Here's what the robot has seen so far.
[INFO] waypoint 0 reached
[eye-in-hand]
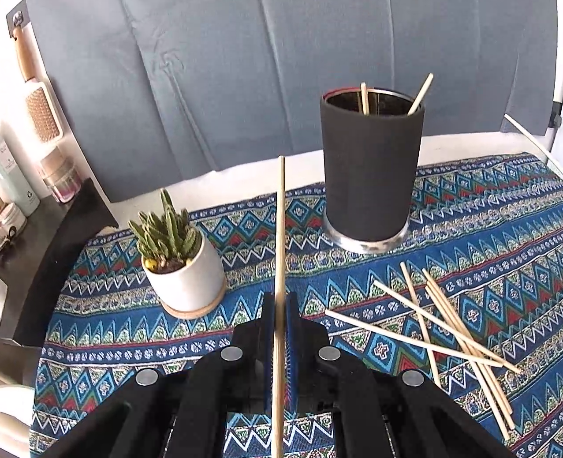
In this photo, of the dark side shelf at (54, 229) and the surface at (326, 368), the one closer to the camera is the surface at (326, 368).
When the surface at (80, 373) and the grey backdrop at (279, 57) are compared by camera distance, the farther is the grey backdrop at (279, 57).
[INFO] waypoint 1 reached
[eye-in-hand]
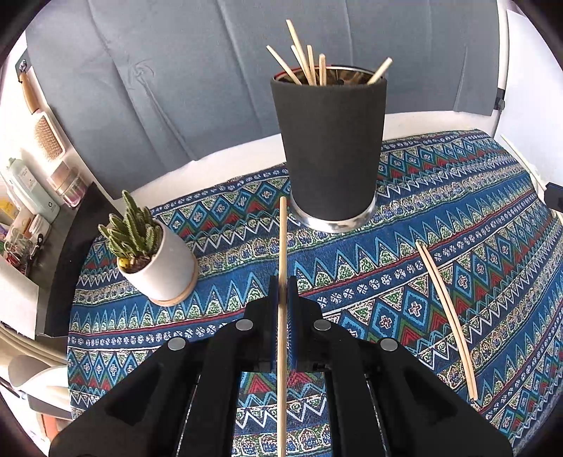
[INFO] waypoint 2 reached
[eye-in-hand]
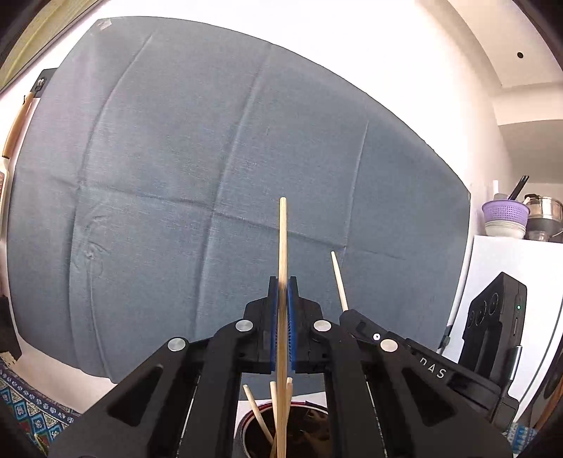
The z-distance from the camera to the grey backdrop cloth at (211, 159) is 25.3 cm.
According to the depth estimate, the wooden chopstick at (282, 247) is 14.5 cm from the camera.
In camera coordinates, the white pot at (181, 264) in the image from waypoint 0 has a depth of 24.4 cm.
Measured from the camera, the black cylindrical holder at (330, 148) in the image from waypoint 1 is 17.0 cm away.
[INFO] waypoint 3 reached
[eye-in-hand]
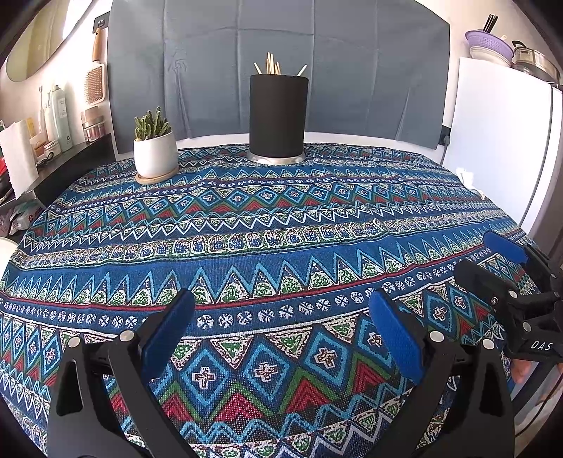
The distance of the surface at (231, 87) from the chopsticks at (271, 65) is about 18.5 cm.
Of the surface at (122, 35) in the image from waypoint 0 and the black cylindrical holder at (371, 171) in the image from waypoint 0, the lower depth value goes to the black cylindrical holder at (371, 171) in the image from waypoint 0.
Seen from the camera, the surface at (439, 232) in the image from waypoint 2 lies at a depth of 46.3 cm.
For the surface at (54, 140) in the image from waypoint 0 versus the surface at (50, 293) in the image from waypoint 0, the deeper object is the surface at (54, 140) in the image from waypoint 0.
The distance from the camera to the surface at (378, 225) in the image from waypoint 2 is 36.2 cm.
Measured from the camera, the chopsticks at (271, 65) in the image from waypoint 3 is 33.1 cm away.
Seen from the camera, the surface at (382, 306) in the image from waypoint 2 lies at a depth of 38.1 cm.
